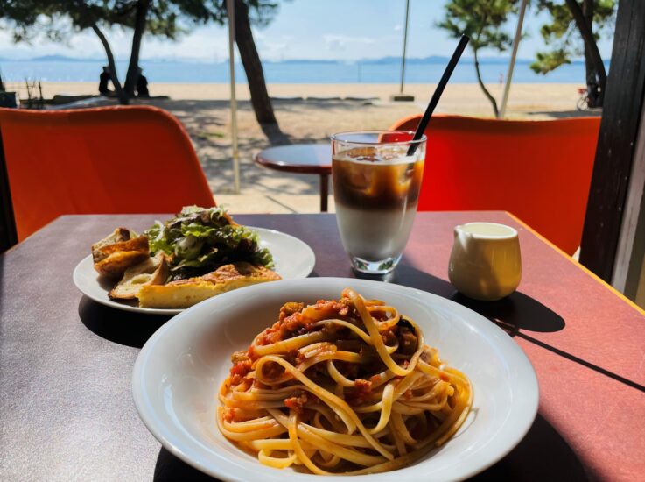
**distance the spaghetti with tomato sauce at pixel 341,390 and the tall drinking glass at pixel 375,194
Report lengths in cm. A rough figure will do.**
approximately 23 cm

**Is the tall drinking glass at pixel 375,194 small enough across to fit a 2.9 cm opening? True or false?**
false

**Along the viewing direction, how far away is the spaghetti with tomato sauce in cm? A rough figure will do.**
approximately 47 cm

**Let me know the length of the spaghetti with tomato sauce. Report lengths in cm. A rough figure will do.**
approximately 15 cm

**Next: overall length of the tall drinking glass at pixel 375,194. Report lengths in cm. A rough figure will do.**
approximately 12 cm

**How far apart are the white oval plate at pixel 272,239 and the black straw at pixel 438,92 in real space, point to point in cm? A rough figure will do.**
approximately 21 cm

